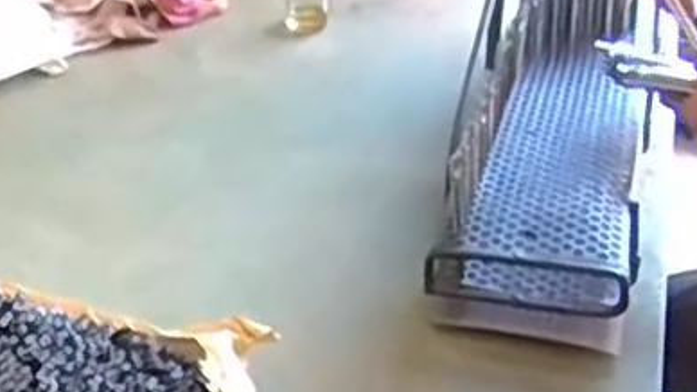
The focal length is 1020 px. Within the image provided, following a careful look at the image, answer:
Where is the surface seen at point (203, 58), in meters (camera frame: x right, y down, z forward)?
(-0.176, -0.167, 1.244)

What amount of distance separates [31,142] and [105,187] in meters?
0.110

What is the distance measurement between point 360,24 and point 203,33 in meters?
0.202

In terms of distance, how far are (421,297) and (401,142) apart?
271mm

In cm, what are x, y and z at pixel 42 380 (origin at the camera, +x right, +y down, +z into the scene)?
(-18.2, 11.0, 60.7)

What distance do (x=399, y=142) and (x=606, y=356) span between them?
34.9 cm

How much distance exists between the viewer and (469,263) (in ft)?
2.627

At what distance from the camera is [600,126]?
0.958 meters

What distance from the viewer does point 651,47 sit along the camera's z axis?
3.822 ft

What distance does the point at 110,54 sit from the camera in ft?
4.024

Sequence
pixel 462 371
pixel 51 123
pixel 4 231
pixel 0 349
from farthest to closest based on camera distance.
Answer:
pixel 51 123, pixel 4 231, pixel 462 371, pixel 0 349

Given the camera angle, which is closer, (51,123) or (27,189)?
(27,189)

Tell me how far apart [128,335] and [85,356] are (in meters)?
0.040

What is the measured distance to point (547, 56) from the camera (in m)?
1.018

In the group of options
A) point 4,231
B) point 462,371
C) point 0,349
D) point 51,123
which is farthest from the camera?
point 51,123

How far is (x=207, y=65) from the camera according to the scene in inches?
48.26

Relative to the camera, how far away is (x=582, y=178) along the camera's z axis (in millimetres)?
845

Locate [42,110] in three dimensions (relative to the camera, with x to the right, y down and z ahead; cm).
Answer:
(-33.5, -9.3, 111.7)

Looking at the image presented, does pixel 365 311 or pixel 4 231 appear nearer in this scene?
pixel 365 311

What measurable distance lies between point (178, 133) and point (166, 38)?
224 millimetres

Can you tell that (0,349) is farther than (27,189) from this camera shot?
No

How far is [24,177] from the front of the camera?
1.009 metres

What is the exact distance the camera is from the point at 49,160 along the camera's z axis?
103.5cm
